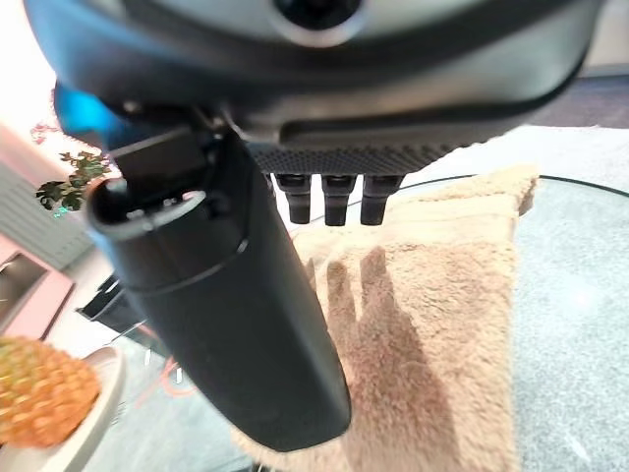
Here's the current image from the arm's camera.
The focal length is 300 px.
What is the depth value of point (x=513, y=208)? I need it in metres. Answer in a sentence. Point (x=513, y=208) has a depth from the camera of 0.164 metres.
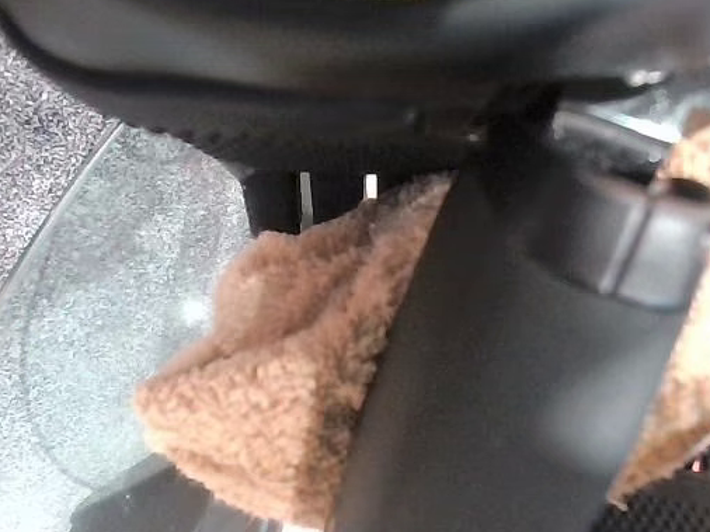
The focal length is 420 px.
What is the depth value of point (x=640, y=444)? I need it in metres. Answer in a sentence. Point (x=640, y=444) has a depth from the camera of 0.067 metres.
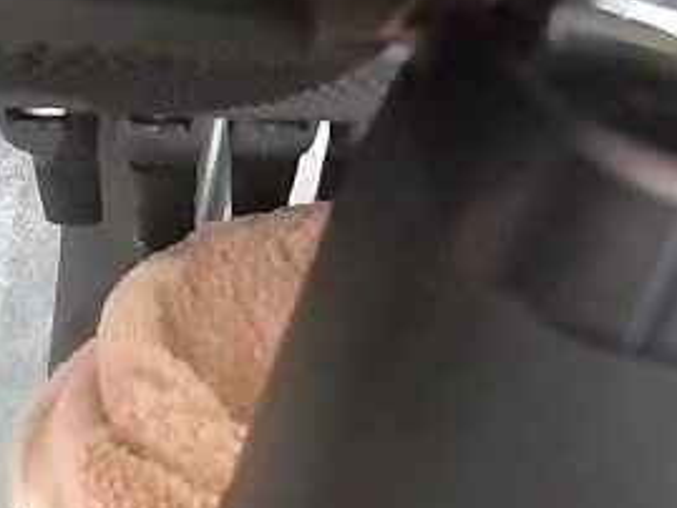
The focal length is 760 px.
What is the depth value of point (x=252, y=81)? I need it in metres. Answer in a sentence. Point (x=252, y=81) has a depth from the camera of 0.074 metres.
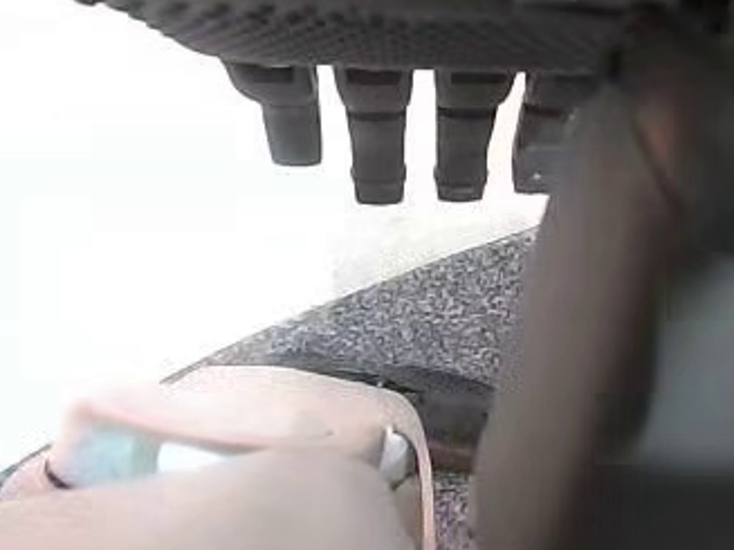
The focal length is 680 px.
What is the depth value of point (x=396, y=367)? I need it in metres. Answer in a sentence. Point (x=396, y=367) has a depth from the camera of 0.511 metres.
